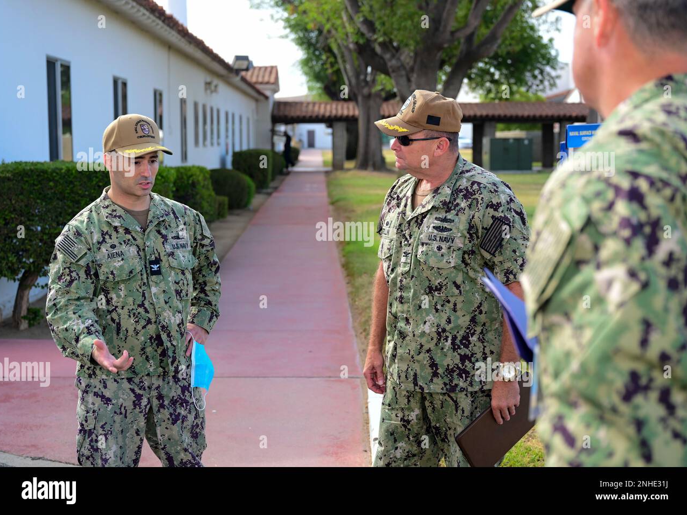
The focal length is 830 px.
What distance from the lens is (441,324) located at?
3456mm

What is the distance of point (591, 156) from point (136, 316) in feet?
8.26

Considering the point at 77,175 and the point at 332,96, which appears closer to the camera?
the point at 77,175

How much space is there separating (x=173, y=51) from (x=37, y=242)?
10.7 m

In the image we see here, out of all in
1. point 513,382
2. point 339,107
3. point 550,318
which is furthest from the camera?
point 339,107

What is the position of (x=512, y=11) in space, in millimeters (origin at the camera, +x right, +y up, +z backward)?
(4155, 6041, -20368)

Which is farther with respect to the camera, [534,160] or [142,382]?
[534,160]

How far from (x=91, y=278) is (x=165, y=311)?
335 mm

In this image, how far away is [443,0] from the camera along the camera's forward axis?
63.7 feet

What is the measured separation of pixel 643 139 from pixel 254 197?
24.3 meters

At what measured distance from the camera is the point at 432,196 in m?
3.50

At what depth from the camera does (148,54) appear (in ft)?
50.4

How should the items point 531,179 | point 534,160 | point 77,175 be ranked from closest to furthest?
1. point 77,175
2. point 531,179
3. point 534,160

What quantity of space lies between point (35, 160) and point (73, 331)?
7075 mm

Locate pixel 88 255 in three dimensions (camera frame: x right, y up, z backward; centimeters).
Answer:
(-106, 1, -345)

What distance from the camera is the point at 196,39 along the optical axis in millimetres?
17161

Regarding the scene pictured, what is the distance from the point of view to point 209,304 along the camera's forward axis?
394 cm

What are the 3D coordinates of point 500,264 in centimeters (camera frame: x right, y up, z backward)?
(63, -3, -334)

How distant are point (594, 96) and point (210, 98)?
22.6 metres

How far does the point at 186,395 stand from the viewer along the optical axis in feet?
11.9

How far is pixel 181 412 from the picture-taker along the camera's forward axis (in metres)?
3.60

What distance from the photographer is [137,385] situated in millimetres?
3531

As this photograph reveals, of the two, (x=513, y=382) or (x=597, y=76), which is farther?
(x=513, y=382)
